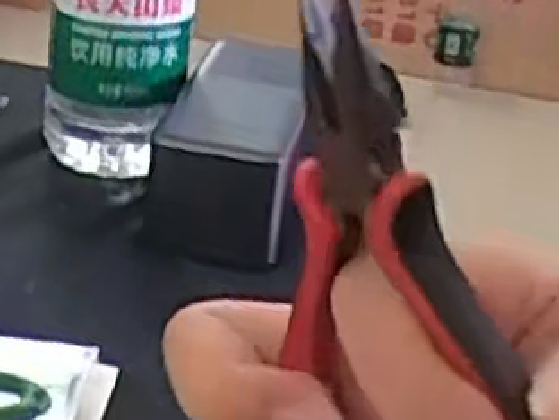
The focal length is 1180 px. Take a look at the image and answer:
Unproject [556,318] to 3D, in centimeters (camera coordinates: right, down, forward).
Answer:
(5.6, 2.2, 25.5)

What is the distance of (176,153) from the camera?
1.450 feet

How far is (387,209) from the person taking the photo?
20.9 cm

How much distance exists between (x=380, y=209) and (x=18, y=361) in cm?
18.8

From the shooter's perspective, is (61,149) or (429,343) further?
(61,149)

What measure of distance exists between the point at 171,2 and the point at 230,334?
0.844ft

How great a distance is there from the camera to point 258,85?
0.499 metres

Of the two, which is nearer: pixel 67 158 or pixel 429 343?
pixel 429 343

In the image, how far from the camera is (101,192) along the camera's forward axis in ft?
1.658

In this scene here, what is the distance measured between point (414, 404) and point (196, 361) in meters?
0.060

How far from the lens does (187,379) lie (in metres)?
0.254

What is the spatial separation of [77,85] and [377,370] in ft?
1.007

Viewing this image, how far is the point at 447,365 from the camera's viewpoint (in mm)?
208

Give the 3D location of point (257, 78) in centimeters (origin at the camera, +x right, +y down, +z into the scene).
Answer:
(-0.9, -5.6, 50.4)

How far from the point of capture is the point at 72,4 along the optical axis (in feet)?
1.588

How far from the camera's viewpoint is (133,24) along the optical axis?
47.8 cm

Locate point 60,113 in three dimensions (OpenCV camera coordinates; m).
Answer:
(-0.095, -0.041, 0.502)

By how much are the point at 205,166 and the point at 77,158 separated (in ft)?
0.307

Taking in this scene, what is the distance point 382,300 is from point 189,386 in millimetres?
58

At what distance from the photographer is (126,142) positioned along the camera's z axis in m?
0.507
